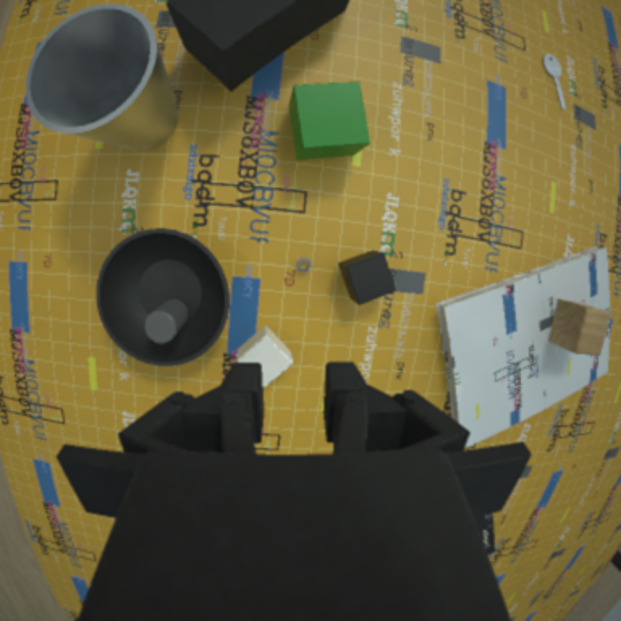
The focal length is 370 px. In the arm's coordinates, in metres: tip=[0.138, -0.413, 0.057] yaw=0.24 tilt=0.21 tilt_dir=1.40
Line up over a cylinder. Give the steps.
Cylinder: at (165, 321)
Spot straight below the gripper: (275, 303)
Offset right in the picture ≈ -0.068 m
Offset up in the picture ≈ 0.001 m
Picture right, in the arm's axes = (cos(yaw), sin(yaw)) = (cos(0.24), sin(0.24)) = (0.971, 0.238)
Picture up, in the arm's axes = (-sin(yaw), cos(yaw)) = (-0.238, 0.971)
Move = offset right × picture right + offset up × picture up = -0.068 × (0.971, 0.238) + 0.001 × (-0.238, 0.971) = (-0.066, -0.015) m
New position = tip + move = (0.138, -0.413) + (-0.066, -0.015) = (0.072, -0.428) m
Length of the move = √((-0.066)² + (-0.015)²) = 0.068 m
Lined up to begin with (within 0.02 m)? 0.068 ≥ 0.02, so no
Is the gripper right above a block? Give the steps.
Block: at (266, 354)
Spot straight below the gripper: (275, 303)
Offset right in the picture ≈ -0.007 m
Offset up in the picture ≈ -0.029 m
Picture right, in the arm's axes = (cos(yaw), sin(yaw)) = (cos(0.24), sin(0.24)) = (0.971, 0.238)
Picture up, in the arm's axes = (-sin(yaw), cos(yaw)) = (-0.238, 0.971)
Move = offset right × picture right + offset up × picture up = -0.007 × (0.971, 0.238) + (-0.029) × (-0.238, 0.971) = (0.000, -0.030) m
New position = tip + move = (0.138, -0.413) + (0.000, -0.030) = (0.138, -0.443) m
Length of the move = √(0.000² + (-0.030)²) = 0.030 m
Lined up (within 0.02 m)? 0.030 ≥ 0.02, so no
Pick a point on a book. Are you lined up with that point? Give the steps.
Book: at (516, 345)
Spot straight below the gripper: (275, 303)
Offset right in the picture ≈ 0.203 m
Offset up in the picture ≈ -0.038 m
Picture right, in the arm's axes = (cos(yaw), sin(yaw)) = (cos(0.24), sin(0.24)) = (0.971, 0.238)
Picture up, in the arm's axes = (-sin(yaw), cos(yaw)) = (-0.238, 0.971)
Move = offset right × picture right + offset up × picture up = 0.203 × (0.971, 0.238) + (-0.038) × (-0.238, 0.971) = (0.206, 0.011) m
New position = tip + move = (0.138, -0.413) + (0.206, 0.011) = (0.344, -0.402) m
Length of the move = √(0.206² + 0.011²) = 0.206 m
Lined up (within 0.02 m)? 0.206 ≥ 0.02, so no
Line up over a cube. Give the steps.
Cube: at (367, 277)
Spot straight below the gripper: (275, 303)
Offset right in the picture ≈ 0.060 m
Offset up in the picture ≈ 0.021 m
Picture right, in the arm's axes = (cos(yaw), sin(yaw)) = (cos(0.24), sin(0.24)) = (0.971, 0.238)
Picture up, in the arm's axes = (-sin(yaw), cos(yaw)) = (-0.238, 0.971)
Move = offset right × picture right + offset up × picture up = 0.060 × (0.971, 0.238) + 0.021 × (-0.238, 0.971) = (0.053, 0.035) m
New position = tip + move = (0.138, -0.413) + (0.053, 0.035) = (0.191, -0.378) m
Length of the move = √(0.053² + 0.035²) = 0.064 m
Lined up to begin with (within 0.02 m)? 0.064 ≥ 0.02, so no
